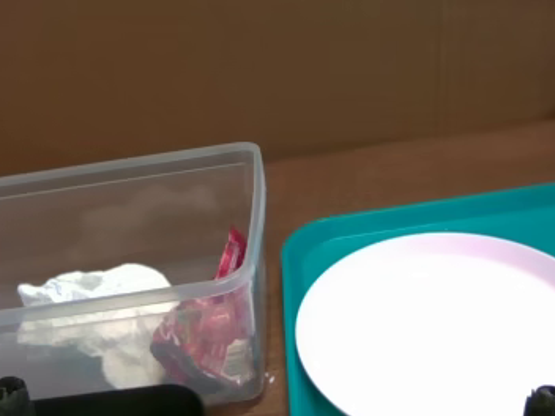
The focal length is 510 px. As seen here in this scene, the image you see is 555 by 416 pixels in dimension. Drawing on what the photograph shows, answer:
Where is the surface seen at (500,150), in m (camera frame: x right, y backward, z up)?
(0.240, -0.550, 0.062)

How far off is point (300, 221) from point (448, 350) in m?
0.209

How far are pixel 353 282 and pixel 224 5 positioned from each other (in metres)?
0.339

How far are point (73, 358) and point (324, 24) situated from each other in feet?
1.383

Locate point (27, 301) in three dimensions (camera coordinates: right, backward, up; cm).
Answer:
(-18.2, -37.1, -6.9)

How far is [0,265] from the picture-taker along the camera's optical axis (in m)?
0.445

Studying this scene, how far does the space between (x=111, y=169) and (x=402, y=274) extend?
23.9cm

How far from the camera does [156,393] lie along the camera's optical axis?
259 mm

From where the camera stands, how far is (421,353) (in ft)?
1.006

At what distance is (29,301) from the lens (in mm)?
370

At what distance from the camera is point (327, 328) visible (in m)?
0.326

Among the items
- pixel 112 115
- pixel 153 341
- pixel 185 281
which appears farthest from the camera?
pixel 112 115

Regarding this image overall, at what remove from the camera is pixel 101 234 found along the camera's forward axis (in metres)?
0.433

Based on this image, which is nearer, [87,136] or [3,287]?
[3,287]

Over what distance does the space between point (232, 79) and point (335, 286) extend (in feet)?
1.034

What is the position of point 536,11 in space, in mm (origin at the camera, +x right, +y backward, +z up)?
(274, -543, 207)

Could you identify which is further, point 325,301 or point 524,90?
point 524,90

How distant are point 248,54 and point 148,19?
111 mm

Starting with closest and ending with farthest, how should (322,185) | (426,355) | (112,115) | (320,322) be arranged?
(426,355) → (320,322) → (322,185) → (112,115)

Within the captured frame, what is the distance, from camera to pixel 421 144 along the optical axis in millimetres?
593

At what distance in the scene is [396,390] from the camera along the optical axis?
0.935 feet

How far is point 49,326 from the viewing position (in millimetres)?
256
